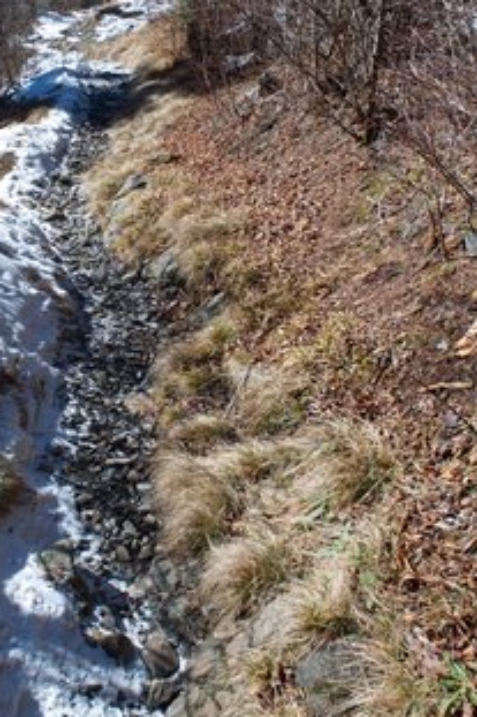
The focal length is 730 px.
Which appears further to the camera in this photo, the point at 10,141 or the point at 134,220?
the point at 10,141

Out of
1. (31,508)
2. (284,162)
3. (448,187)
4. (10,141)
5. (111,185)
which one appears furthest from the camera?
(10,141)

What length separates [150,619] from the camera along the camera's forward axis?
3.69 metres

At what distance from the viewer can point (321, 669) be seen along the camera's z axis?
3.03 meters

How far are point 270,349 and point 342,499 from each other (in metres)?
1.39

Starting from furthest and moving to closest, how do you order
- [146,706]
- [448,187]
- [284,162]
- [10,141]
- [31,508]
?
[10,141]
[284,162]
[448,187]
[31,508]
[146,706]

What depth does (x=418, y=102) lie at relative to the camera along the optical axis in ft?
15.6

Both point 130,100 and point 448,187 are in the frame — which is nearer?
point 448,187

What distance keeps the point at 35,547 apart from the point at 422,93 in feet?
11.5

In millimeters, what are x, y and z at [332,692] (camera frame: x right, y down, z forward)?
(324, 1180, 2950)

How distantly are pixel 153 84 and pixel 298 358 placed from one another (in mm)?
8604

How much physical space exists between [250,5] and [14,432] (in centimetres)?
533

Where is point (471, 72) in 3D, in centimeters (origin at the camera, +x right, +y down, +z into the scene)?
(128, -158, 400)

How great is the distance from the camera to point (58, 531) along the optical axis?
157 inches

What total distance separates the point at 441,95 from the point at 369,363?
1.62 m

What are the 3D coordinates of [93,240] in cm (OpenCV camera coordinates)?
(-147, -119, 725)

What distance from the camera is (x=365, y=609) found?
3.08m

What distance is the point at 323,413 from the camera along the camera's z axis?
13.2ft

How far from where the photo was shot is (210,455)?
420cm

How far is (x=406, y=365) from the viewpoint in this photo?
394cm

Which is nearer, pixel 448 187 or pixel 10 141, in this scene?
pixel 448 187

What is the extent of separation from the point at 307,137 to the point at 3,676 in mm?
5223

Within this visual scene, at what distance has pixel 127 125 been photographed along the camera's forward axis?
10220 mm
